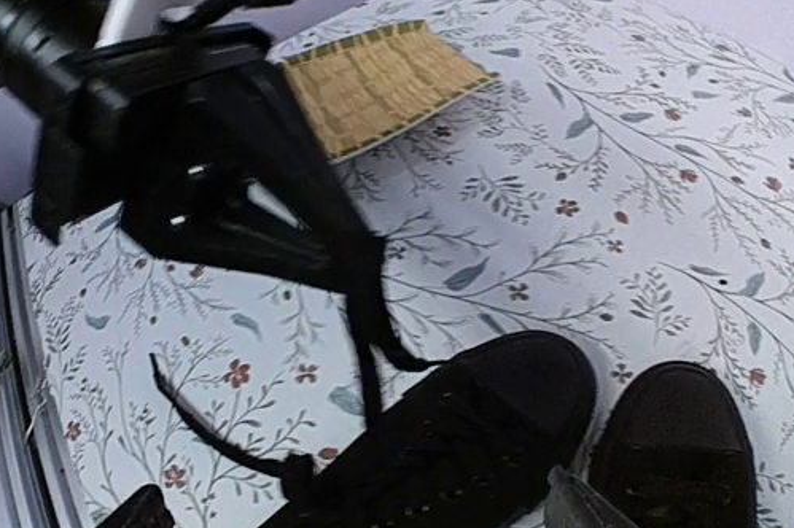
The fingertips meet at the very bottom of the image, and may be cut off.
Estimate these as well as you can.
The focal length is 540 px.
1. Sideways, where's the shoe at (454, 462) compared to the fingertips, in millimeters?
right: 44 millimeters
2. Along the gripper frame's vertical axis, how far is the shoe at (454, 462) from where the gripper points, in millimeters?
down: 98 millimeters
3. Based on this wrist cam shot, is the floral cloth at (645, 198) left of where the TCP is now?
nope
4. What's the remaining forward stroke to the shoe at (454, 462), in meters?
0.097 meters
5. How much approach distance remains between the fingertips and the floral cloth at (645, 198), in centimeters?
26.5 centimeters
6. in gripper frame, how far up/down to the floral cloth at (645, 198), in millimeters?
down: 37 millimeters
